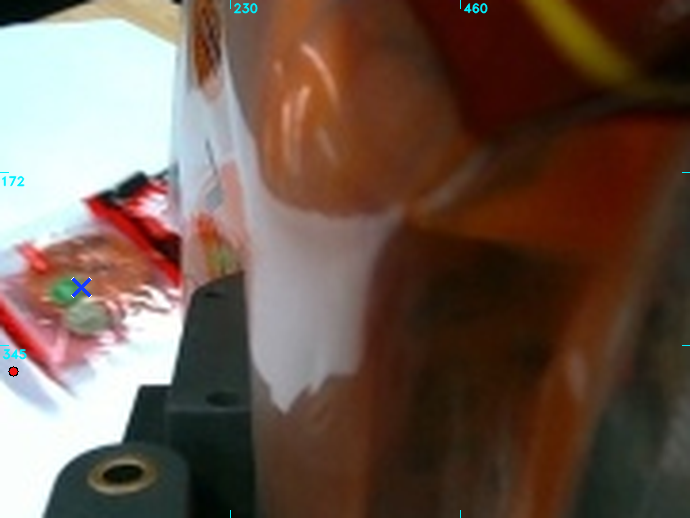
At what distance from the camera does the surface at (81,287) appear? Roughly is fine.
16 in
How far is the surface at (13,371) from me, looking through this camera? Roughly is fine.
15 in
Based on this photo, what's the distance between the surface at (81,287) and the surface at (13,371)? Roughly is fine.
2 in
